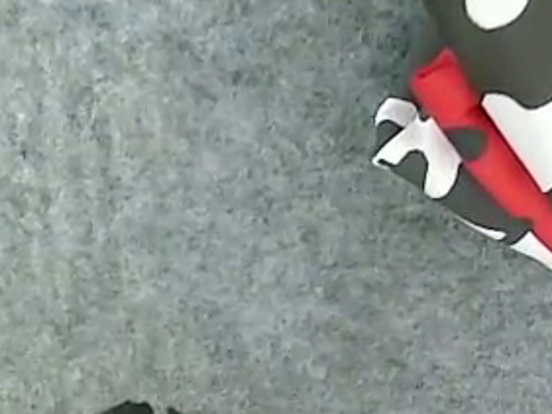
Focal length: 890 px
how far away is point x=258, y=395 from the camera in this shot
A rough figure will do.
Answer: Around 0.24 m
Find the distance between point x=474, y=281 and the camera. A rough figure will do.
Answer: Around 0.24 m
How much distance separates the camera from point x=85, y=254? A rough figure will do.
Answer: Around 0.23 m
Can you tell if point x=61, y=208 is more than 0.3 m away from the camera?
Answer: Nope
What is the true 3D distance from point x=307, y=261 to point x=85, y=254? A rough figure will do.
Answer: Around 0.06 m
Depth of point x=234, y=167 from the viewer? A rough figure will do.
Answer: Around 0.23 m
